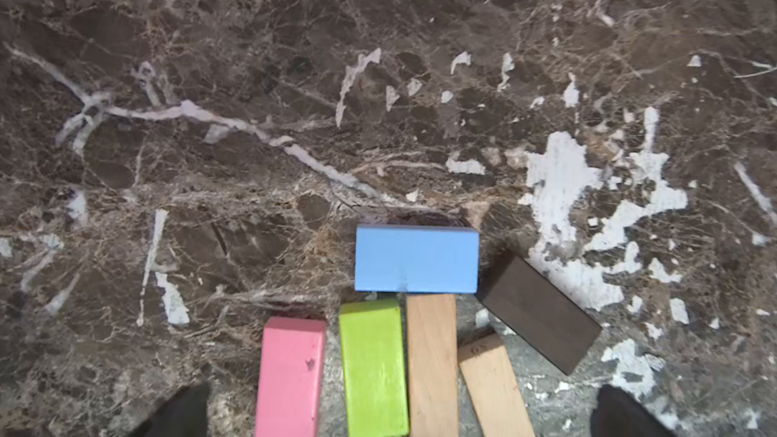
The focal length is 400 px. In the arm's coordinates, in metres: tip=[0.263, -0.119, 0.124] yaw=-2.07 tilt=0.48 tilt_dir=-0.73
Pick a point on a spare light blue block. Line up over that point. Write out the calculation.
Spare light blue block: at (416, 259)
Where the gripper would land: (377, 290)
Error right in the picture: about 0.019 m
Error up in the picture: about 0.014 m
Picture right, in the arm's axes = (cos(yaw), sin(yaw)) = (cos(-2.07), sin(-2.07)) = (-0.479, -0.878)
Picture up, in the arm's axes = (-sin(yaw), cos(yaw)) = (0.878, -0.479)
Move = error right * picture right + error up * picture up = 0.019 * (-0.479, -0.878) + 0.014 * (0.878, -0.479) = (0.003, -0.023) m
Target = tip + move = (0.263, -0.119) + (0.003, -0.023) = (0.266, -0.142) m
Length of the move = sqrt(0.003^2 + (-0.023)^2) = 0.023 m
Lined up to begin with (within 0.02 m)? 0.023 >= 0.02, so no
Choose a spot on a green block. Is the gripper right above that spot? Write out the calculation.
Green block: at (374, 370)
Where the gripper would land: (377, 290)
Error right in the picture: about -0.002 m
Error up in the picture: about -0.036 m
Picture right, in the arm's axes = (cos(yaw), sin(yaw)) = (cos(-2.07), sin(-2.07)) = (-0.479, -0.878)
Picture up, in the arm's axes = (-sin(yaw), cos(yaw)) = (0.878, -0.479)
Move = error right * picture right + error up * picture up = -0.002 * (-0.479, -0.878) + (-0.036) * (0.878, -0.479) = (-0.031, 0.019) m
Target = tip + move = (0.263, -0.119) + (-0.031, 0.019) = (0.232, -0.100) m
Length of the move = sqrt((-0.031)^2 + 0.019^2) = 0.036 m
Lined up (within 0.02 m)? 0.036 >= 0.02, so no
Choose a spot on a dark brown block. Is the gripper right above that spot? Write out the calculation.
Dark brown block: at (536, 315)
Where the gripper would land: (377, 290)
Error right in the picture: about 0.079 m
Error up in the picture: about -0.014 m
Picture right, in the arm's axes = (cos(yaw), sin(yaw)) = (cos(-2.07), sin(-2.07)) = (-0.479, -0.878)
Picture up, in the arm's axes = (-sin(yaw), cos(yaw)) = (0.878, -0.479)
Move = error right * picture right + error up * picture up = 0.079 * (-0.479, -0.878) + (-0.014) * (0.878, -0.479) = (-0.050, -0.063) m
Target = tip + move = (0.263, -0.119) + (-0.050, -0.063) = (0.213, -0.182) m
Length of the move = sqrt((-0.050)^2 + (-0.063)^2) = 0.080 m
Lined up (within 0.02 m)? 0.080 >= 0.02, so no
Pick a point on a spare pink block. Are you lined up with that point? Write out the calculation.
Spare pink block: at (289, 390)
Where the gripper would land: (377, 290)
Error right in the picture: about -0.042 m
Error up in the picture: about -0.044 m
Picture right, in the arm's axes = (cos(yaw), sin(yaw)) = (cos(-2.07), sin(-2.07)) = (-0.479, -0.878)
Picture up, in the arm's axes = (-sin(yaw), cos(yaw)) = (0.878, -0.479)
Move = error right * picture right + error up * picture up = -0.042 * (-0.479, -0.878) + (-0.044) * (0.878, -0.479) = (-0.019, 0.058) m
Target = tip + move = (0.263, -0.119) + (-0.019, 0.058) = (0.244, -0.061) m
Length of the move = sqrt((-0.019)^2 + 0.058^2) = 0.061 m
Lined up (within 0.02 m)? 0.061 >= 0.02, so no
